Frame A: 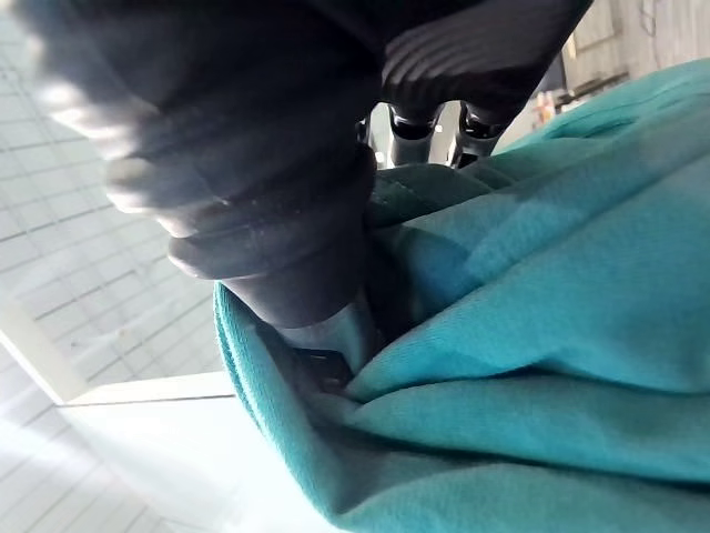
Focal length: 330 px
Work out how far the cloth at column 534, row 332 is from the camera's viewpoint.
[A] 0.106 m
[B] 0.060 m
[B] 0.060 m
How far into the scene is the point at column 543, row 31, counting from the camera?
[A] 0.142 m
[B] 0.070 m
[B] 0.070 m
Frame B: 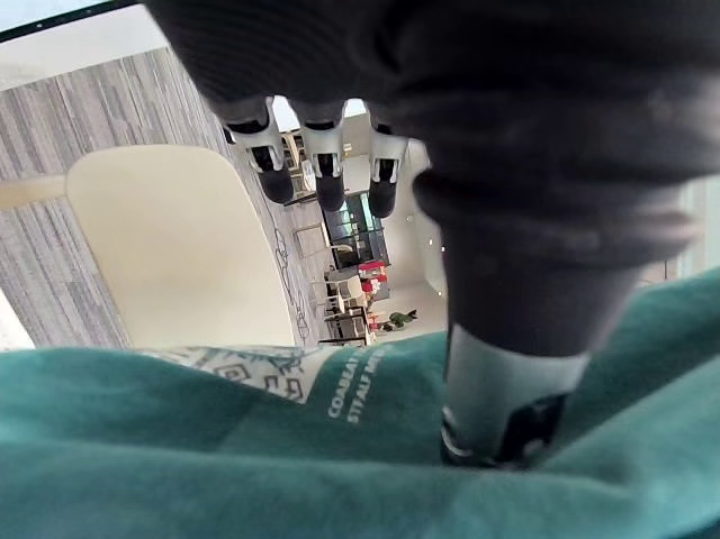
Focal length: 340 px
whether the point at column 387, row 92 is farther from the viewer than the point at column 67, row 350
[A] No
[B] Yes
[A] No
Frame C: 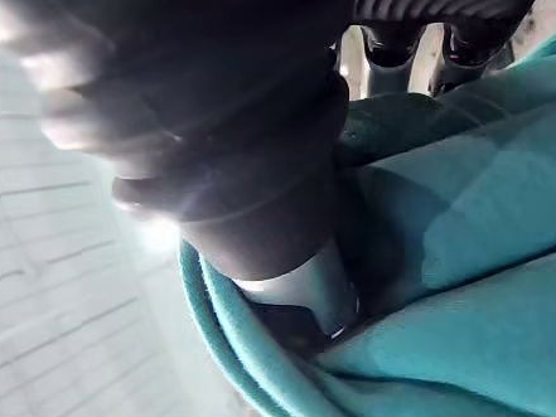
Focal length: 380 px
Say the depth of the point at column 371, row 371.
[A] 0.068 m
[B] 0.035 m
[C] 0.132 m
[A] 0.068 m
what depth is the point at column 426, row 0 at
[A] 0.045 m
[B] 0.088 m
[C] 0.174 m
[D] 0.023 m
[B] 0.088 m
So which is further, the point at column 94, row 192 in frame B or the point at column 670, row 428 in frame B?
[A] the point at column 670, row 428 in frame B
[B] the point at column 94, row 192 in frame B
[B] the point at column 94, row 192 in frame B
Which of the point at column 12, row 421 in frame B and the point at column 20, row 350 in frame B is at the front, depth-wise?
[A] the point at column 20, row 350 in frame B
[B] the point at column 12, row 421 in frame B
[B] the point at column 12, row 421 in frame B
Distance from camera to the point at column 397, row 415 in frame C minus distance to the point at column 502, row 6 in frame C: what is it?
-0.024 m
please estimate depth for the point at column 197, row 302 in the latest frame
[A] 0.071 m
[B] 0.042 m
[A] 0.071 m
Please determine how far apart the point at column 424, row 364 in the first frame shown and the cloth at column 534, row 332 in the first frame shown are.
0.021 m
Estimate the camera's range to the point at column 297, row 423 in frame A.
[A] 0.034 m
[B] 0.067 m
[B] 0.067 m
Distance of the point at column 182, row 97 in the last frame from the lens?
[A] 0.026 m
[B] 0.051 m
[B] 0.051 m
